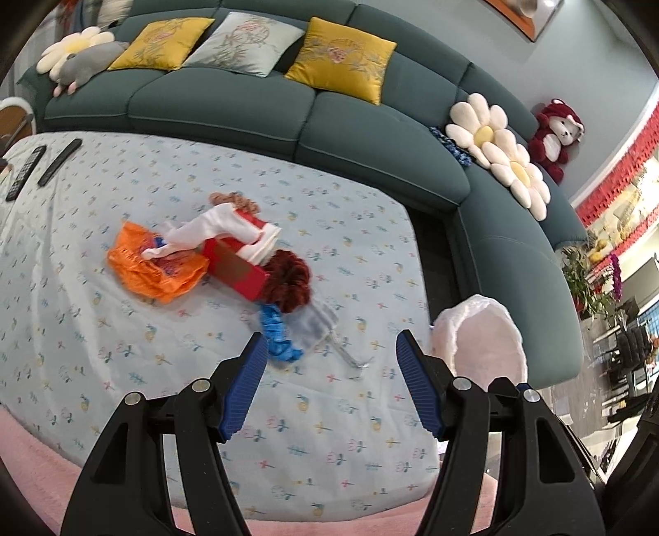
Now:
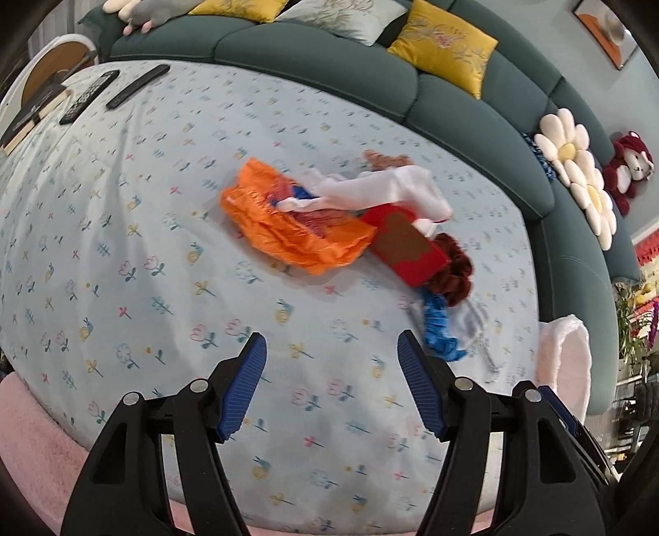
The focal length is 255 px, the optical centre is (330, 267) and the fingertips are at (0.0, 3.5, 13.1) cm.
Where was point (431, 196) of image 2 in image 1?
[238, 225]
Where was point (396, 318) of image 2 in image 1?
[237, 329]
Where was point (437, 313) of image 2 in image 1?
[269, 320]
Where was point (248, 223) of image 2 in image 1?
[125, 272]
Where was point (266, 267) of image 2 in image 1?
[139, 302]
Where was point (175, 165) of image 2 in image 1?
[83, 234]
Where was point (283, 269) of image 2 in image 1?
[150, 302]
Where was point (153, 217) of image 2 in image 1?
[72, 276]
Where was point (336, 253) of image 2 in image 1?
[173, 285]
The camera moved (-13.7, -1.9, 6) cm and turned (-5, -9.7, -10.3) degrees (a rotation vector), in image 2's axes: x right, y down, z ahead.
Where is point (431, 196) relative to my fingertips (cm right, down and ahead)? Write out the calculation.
Match in image 1: (238, 225)
Lens distortion: too large to triangulate
Depth ≈ 21.4 cm
Right of the camera ≈ 9.2 cm
Down from the camera ≈ -6.5 cm
Offset = (right, down, depth) − fingertips = (9.2, -6.5, 21.4) − (0.0, 3.5, 13.1) = (9.2, -10.0, 8.3) cm
Would closing now pinch that exact spot? no
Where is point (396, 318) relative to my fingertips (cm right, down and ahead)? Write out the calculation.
Match in image 1: (237, 329)
Lens distortion: too large to triangulate
Depth ≈ 24.5 cm
Right of the camera ≈ 6.5 cm
Down from the camera ≈ 5.1 cm
Offset = (right, down, depth) − fingertips = (6.5, 5.1, 24.5) − (0.0, 3.5, 13.1) = (6.5, 1.6, 11.4) cm
Would closing now pinch that exact spot? no
